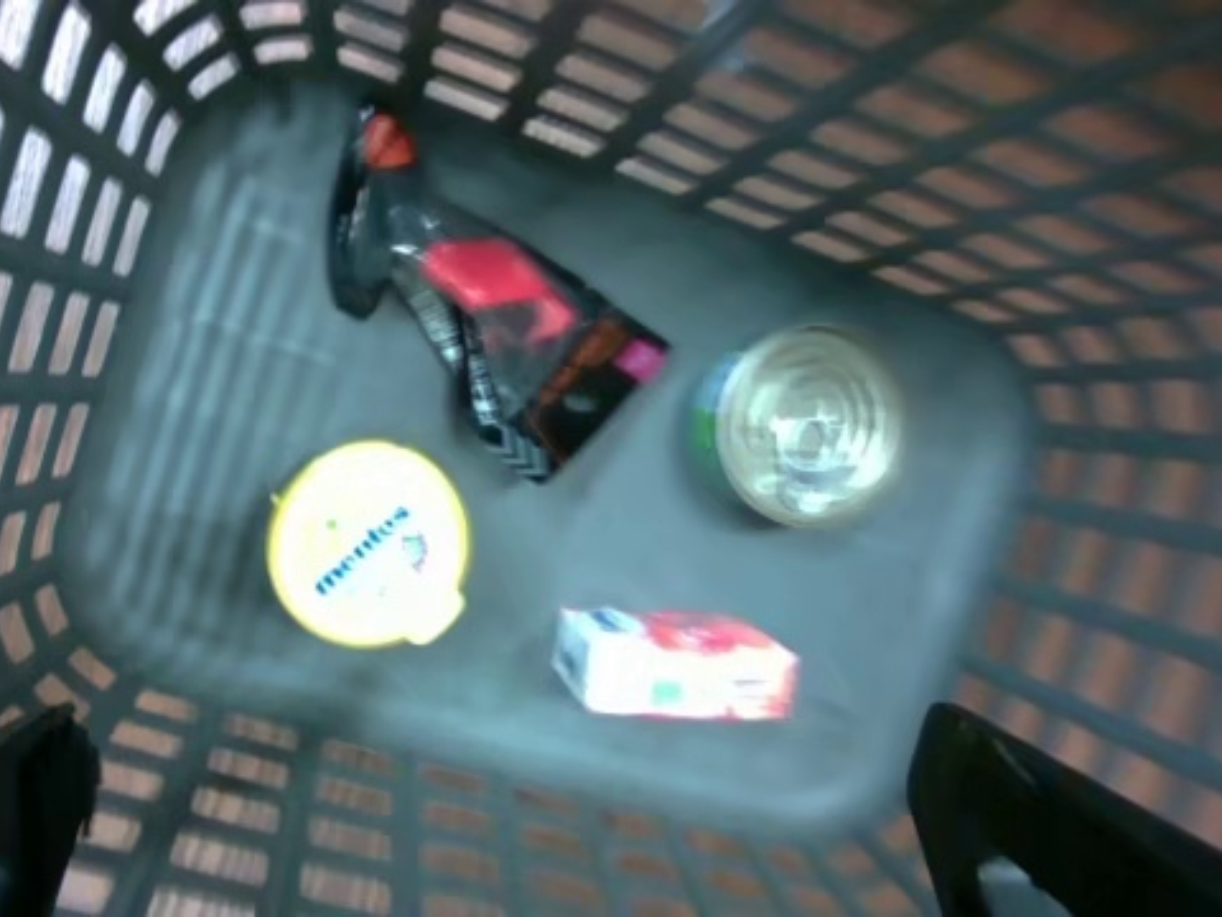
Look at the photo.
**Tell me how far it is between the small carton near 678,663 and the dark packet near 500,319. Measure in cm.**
Estimated: 13.4 centimetres.

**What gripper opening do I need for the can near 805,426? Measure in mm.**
My estimate is 77 millimetres.

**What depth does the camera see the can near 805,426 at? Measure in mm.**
Estimated at 306 millimetres.

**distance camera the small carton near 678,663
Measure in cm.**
Depth: 28.4 centimetres.

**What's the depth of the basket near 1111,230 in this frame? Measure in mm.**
237 millimetres from the camera.

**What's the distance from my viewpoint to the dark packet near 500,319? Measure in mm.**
About 289 millimetres.

